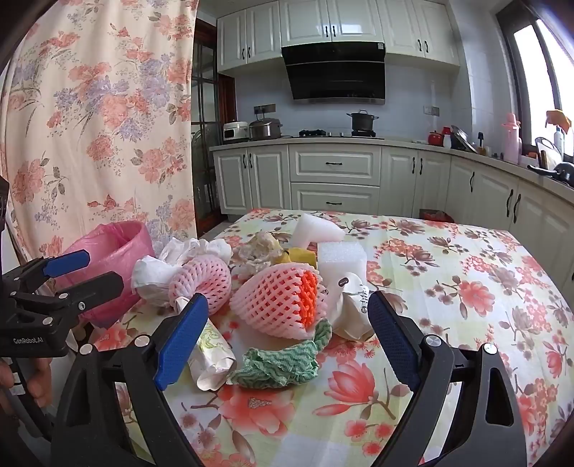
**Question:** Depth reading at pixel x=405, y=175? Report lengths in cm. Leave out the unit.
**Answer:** 148.4

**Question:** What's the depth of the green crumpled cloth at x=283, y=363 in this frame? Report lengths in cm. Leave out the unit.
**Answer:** 17.3

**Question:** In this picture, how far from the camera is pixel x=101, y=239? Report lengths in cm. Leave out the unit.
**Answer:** 41.2

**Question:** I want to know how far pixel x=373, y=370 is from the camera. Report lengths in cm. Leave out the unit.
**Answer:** 18.4

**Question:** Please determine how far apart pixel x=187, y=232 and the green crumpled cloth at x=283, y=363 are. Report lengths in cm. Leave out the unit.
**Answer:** 72.7

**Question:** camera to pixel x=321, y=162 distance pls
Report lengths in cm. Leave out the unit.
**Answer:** 166.6

